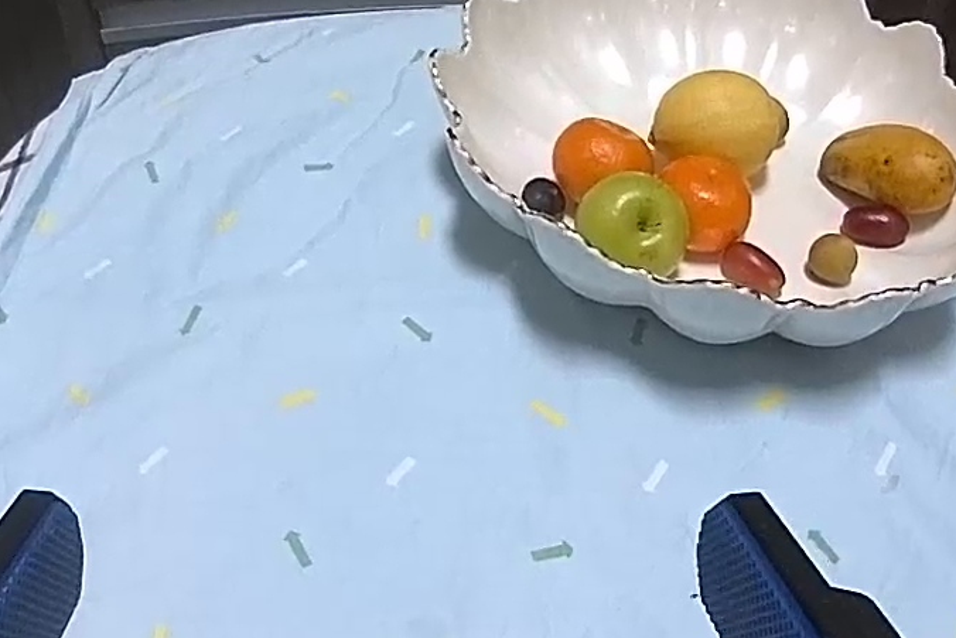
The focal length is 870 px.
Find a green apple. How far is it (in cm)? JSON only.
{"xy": [632, 219], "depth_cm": 33.8}
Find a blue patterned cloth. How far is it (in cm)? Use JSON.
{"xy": [344, 436], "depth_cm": 33.3}
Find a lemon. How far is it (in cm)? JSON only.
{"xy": [716, 118], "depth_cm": 37.7}
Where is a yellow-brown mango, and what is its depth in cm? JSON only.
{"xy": [887, 169], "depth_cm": 35.8}
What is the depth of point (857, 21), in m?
0.427
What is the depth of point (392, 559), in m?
0.295
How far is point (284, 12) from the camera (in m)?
0.689
